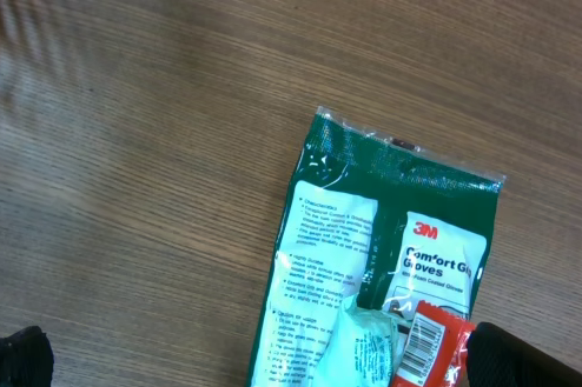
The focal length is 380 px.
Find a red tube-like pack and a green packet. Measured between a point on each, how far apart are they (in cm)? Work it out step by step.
Red tube-like pack: at (434, 364), depth ≈ 18.7 cm
Green packet: at (383, 240), depth ≈ 22.9 cm
Offset across the image ≈ 5.9 cm
Depth offset = 22.9 - 18.7 = 4.2 cm
Straight-line distance = √(offset across the image² + depth offset²) = √(5.9² + 4.2²) = 7.2 cm
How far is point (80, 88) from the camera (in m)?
0.226
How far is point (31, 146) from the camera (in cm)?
21.7
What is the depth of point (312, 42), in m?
0.253
